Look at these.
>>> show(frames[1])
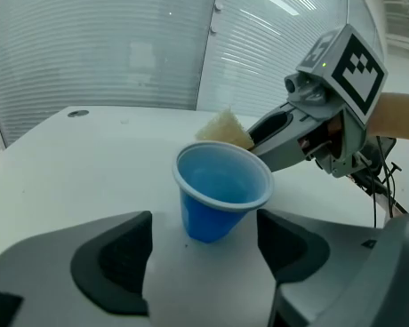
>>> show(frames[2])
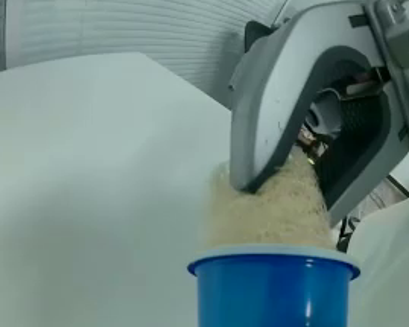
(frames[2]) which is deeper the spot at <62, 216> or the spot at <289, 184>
I'd go with the spot at <62, 216>.
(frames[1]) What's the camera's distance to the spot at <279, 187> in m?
It's 0.210 m away.
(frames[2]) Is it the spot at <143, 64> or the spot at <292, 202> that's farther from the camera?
The spot at <143, 64>.
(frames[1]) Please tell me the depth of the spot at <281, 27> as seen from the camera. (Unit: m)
Looks like 0.376 m.
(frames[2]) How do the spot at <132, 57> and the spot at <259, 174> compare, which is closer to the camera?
The spot at <259, 174>, I think.
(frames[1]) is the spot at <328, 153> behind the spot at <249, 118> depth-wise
no
